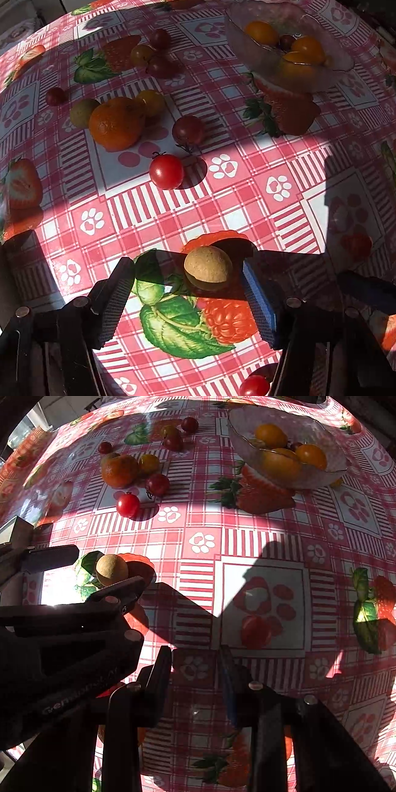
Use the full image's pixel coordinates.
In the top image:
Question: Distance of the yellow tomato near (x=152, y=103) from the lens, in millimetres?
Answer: 136

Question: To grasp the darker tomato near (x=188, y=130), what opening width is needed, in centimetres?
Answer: 2.0

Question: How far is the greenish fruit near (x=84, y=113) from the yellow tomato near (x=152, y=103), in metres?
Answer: 0.052

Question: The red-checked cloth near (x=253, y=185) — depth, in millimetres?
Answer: 135

